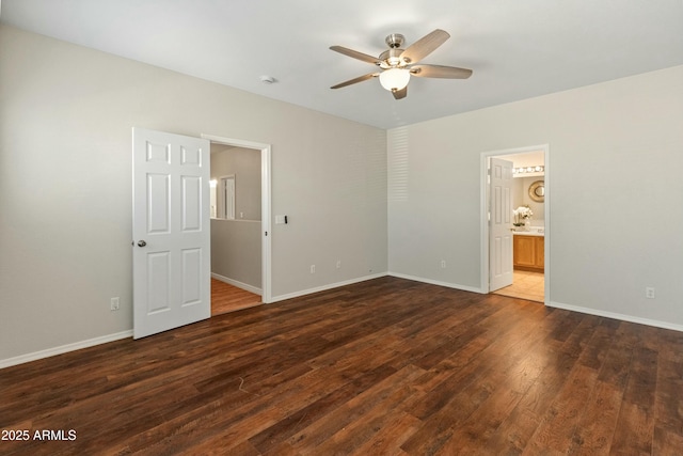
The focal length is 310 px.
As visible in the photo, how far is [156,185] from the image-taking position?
321 cm

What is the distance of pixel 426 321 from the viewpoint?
11.7 ft

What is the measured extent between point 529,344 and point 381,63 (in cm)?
290

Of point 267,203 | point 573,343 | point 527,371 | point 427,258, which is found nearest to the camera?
point 527,371

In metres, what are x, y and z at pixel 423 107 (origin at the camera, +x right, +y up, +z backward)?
(1.21, 1.79, -4.62)

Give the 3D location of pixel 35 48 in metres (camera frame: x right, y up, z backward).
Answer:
(-2.61, 1.53, -2.66)

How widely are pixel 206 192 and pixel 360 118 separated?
2832 millimetres

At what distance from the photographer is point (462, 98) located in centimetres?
425

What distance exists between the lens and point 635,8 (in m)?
2.32

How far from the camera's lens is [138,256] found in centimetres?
311

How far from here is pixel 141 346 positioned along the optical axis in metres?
2.95

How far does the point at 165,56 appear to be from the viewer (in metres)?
3.07

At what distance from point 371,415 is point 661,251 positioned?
3742 millimetres

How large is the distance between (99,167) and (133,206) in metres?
0.46

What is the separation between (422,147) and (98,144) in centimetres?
455

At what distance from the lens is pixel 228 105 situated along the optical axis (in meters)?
3.87

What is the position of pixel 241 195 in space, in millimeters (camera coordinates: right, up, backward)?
(-1985, 637, -6195)

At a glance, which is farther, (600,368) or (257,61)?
(257,61)

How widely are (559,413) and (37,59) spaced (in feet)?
15.8

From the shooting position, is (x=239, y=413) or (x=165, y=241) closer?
(x=239, y=413)

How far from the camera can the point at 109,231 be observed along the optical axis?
304cm

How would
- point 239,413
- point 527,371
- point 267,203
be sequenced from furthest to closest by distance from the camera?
point 267,203 > point 527,371 > point 239,413

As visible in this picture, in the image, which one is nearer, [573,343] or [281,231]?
[573,343]
